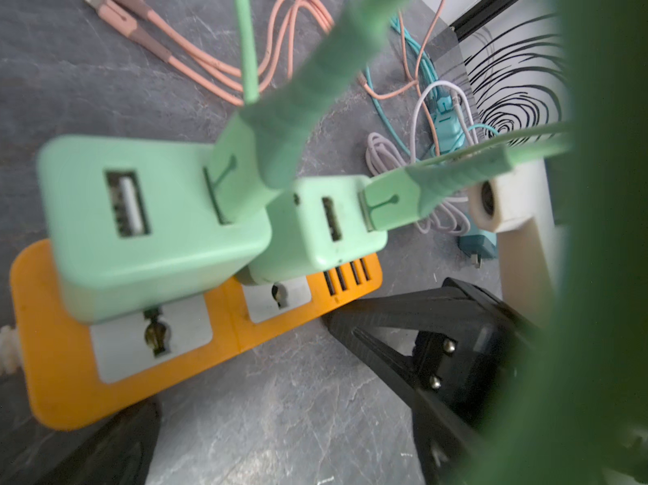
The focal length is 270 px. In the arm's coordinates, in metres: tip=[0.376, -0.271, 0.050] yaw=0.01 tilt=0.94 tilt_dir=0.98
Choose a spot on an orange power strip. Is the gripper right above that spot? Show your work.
Orange power strip: at (70, 398)
Where the gripper would land: (224, 384)
Gap right in the image ≈ -0.060 m
Gap up in the image ≈ 0.009 m (as if seen from straight overhead; perspective puts the point's pixel below the landing spot)
Image right, in the arm's axes = (cos(yaw), sin(yaw)) = (cos(0.01), sin(0.01)) = (1.000, 0.010)
Image up, in the arm's axes = (-sin(yaw), cos(yaw)) = (-0.010, 1.000)
Move = gap right × image right + gap up × image up = -0.060 × (1.000, 0.010) + 0.009 × (-0.010, 1.000) = (-0.060, 0.008) m
Target = tip + move = (0.376, -0.271) + (-0.060, 0.008) = (0.316, -0.263) m
Distance to move = √((-0.060)² + 0.008²) = 0.061 m
Lined up (within 0.02 m)? 0.061 ≥ 0.02, so no
